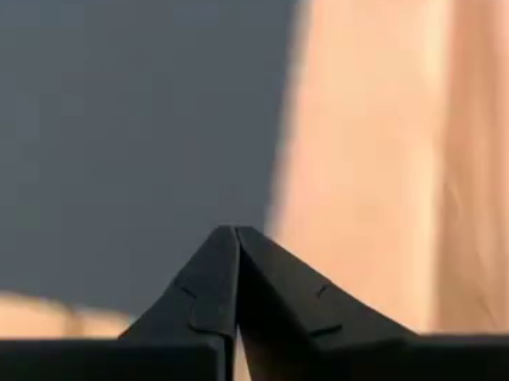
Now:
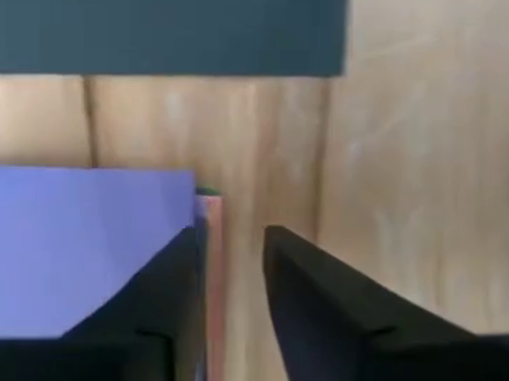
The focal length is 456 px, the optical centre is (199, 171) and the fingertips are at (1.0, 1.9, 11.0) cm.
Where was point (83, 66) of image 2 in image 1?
[66, 296]
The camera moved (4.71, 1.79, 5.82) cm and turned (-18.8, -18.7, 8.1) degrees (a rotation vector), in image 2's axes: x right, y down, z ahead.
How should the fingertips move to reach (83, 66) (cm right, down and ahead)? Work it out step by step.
Same point in image 1: (66, 296)
Lens distortion: small
Corrected for the turn = (66, 296) rotated by (18.8, 18.7, -8.1) degrees = (228, 147)
Shift in x = 228 − 83 = 145 px
Pixels from centre = 228 − 199 = 29 px
Depth = (focal length × move right − pixels from centre × move ahead) ÷ shift = (456 × 4.71 − 29 × 5.82) ÷ 145 = (2147.76 − 168.78) ÷ 145 = 1978.98 ÷ 145 = 13.6 cm
Right of the camera = (x − centre x) × depth ÷ focal length = (83 − 199) × 13.6 ÷ 456 = -3.5 cm
Down from the camera = (y − centre y) × depth ÷ focal length = (66 − 171) × 13.6 ÷ 456 = -3.1 cm
Offset = (right, down, depth) − fingertips = (-3.5, -3.1, 13.6) − (1.0, 1.9, 11.0) = (-4.5, -5.0, 2.6) cm
If I closed now, would that point be between the fingertips? no
